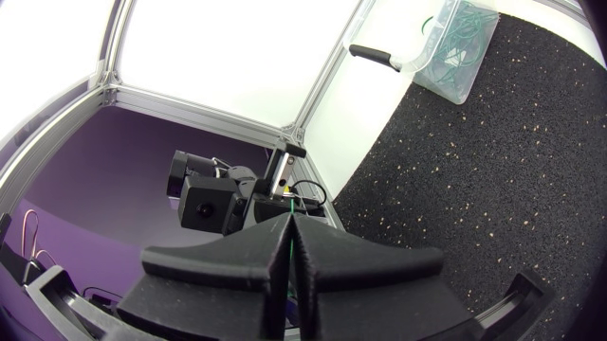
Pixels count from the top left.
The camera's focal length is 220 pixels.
* **depth to the point at (191, 252):** 0.044 metres
* **depth to the point at (144, 211):** 1.045 metres
* **est. distance the point at (343, 134) to the point at (347, 152):** 0.066 metres
* **distance from camera to the point at (130, 117):** 1.293 metres
* **depth of the point at (347, 152):** 0.556 metres
* **farther from camera (the point at (343, 134) vs the point at (351, 194)):** the point at (343, 134)
* **the point at (293, 80) camera distance:** 0.737 metres
